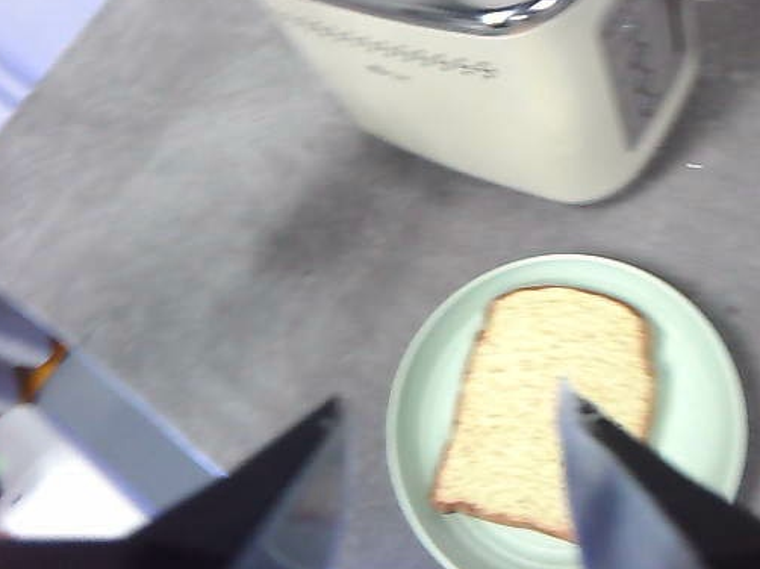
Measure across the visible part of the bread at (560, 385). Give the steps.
True span ≈ 13.8 cm
Opposite edges: (521, 526), (587, 292)
Span in pixels = √((587 − 521)² + (526 − 292)²) = 243 px
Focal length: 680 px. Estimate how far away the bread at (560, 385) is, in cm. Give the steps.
Distance = focal length × true span ÷ span in pixels = 680 × 13.8 ÷ 243 = 38.6 cm
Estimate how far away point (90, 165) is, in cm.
67.4
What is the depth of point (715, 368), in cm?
36.8
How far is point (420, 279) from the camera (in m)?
0.48
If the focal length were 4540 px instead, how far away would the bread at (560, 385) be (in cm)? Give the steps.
Distance = focal length × true span ÷ span in pixels = 4540 × 13.8 ÷ 243 = 257.8 cm
